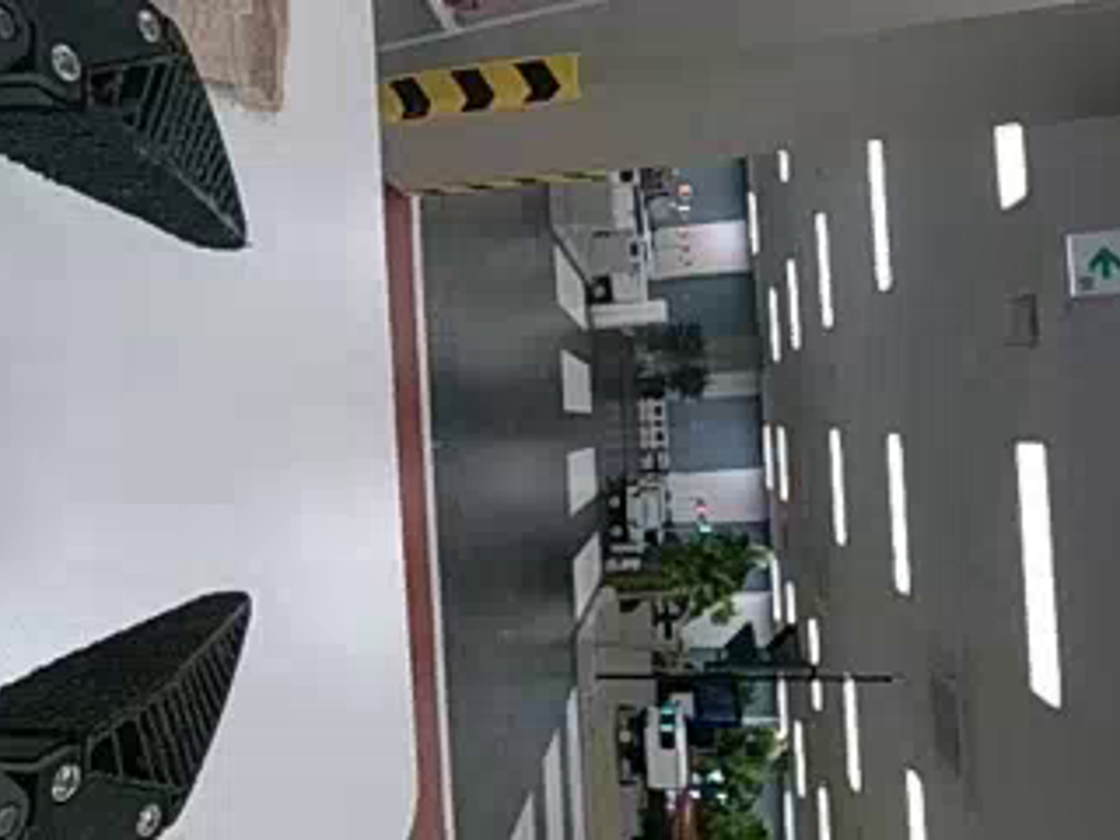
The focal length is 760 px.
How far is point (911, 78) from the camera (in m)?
2.180
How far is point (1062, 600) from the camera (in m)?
3.437
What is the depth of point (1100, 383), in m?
3.039
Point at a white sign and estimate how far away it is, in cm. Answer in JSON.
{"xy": [1107, 253], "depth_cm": 264.3}
